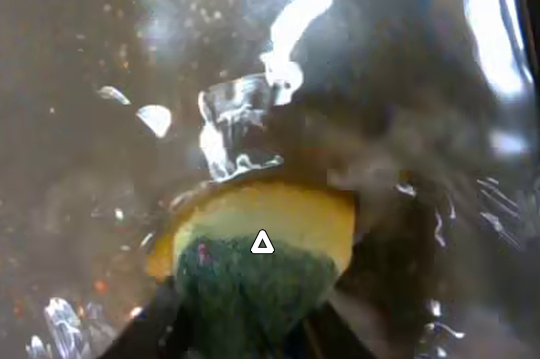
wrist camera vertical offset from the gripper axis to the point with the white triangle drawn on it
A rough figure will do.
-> Up 2 centimetres.
